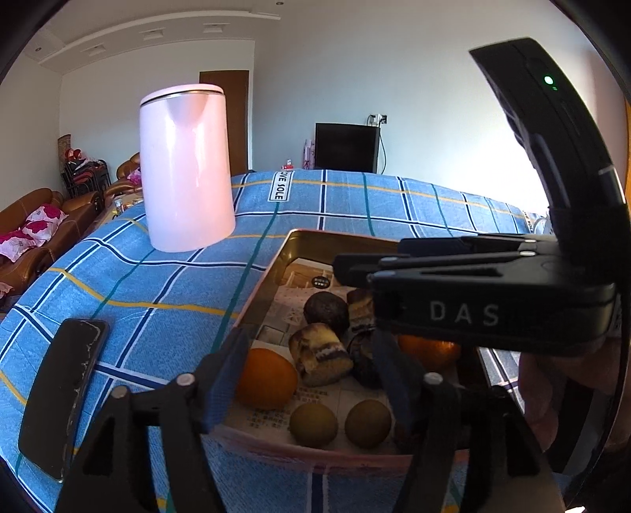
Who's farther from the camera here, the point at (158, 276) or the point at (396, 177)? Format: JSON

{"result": "point at (396, 177)"}

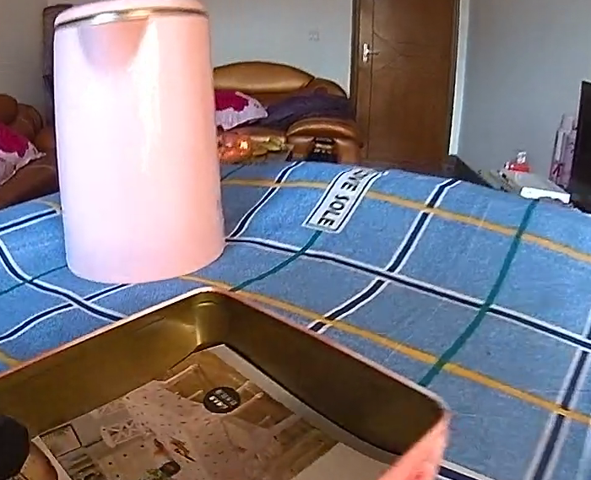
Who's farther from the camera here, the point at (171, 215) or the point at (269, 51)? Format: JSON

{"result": "point at (269, 51)"}

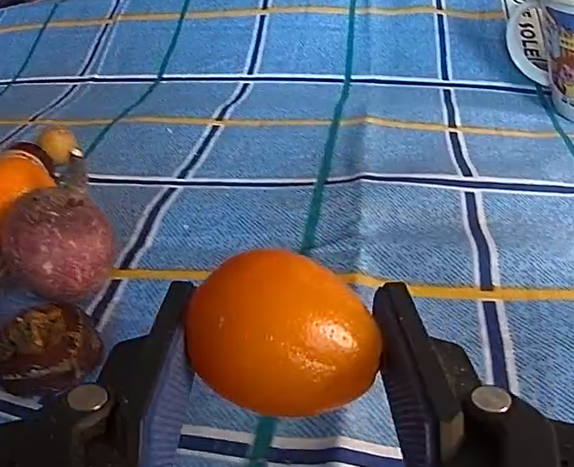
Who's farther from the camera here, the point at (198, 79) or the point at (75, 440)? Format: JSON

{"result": "point at (198, 79)"}

